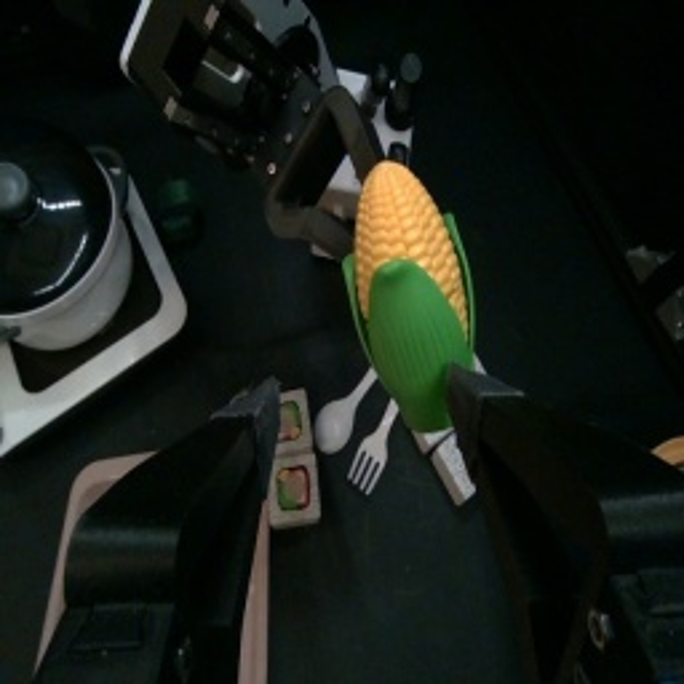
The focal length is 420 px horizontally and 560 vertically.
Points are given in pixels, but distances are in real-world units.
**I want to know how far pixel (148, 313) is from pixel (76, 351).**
0.054 m.

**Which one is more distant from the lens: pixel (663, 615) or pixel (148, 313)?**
Pixel (148, 313).

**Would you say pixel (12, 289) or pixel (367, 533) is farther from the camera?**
Pixel (367, 533).

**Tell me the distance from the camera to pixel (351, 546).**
0.316 m.

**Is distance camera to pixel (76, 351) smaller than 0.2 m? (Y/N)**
N.

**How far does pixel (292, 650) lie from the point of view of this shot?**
0.289 m.

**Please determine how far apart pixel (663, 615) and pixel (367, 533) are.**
0.267 m.

